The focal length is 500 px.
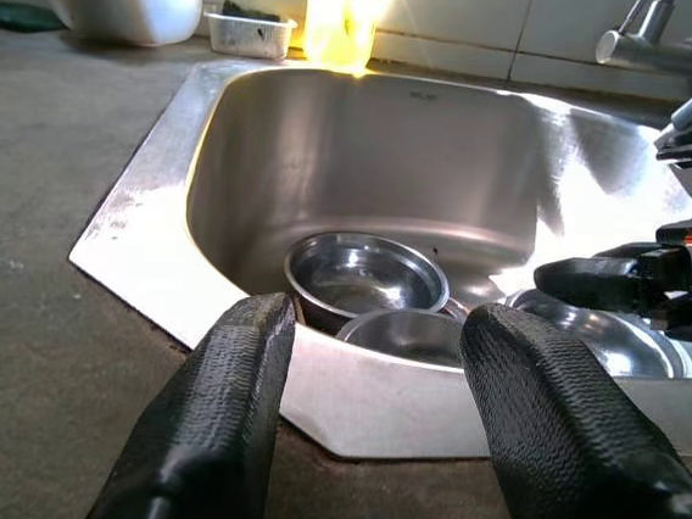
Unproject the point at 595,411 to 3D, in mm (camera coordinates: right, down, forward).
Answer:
(32, 20, 64)

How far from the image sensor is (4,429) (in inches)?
3.86

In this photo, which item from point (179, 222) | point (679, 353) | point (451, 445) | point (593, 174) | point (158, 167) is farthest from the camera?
point (593, 174)

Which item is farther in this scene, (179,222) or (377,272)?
(377,272)

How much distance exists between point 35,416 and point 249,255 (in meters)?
0.378

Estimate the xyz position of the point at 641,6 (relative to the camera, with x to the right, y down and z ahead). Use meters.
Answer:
(0.293, -0.251, 0.497)

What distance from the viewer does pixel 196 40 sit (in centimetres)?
50.6

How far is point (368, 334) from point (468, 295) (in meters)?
0.204

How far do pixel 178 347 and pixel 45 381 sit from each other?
0.096 ft

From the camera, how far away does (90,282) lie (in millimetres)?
143

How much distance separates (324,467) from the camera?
0.099 metres

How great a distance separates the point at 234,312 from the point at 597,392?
0.064 metres

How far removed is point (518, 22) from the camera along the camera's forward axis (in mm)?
578

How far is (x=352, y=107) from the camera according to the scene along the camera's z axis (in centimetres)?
53.2

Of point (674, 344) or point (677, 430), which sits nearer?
point (677, 430)

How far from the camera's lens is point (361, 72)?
0.524m

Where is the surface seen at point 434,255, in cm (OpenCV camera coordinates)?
(10.7, -0.5, 60.5)

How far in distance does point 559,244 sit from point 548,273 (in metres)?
0.222

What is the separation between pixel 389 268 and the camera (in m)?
0.534

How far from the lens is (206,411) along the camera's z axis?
0.064 metres

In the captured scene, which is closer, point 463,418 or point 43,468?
point 43,468

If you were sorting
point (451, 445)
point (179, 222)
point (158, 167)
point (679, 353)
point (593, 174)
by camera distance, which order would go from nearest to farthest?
point (451, 445), point (179, 222), point (158, 167), point (679, 353), point (593, 174)
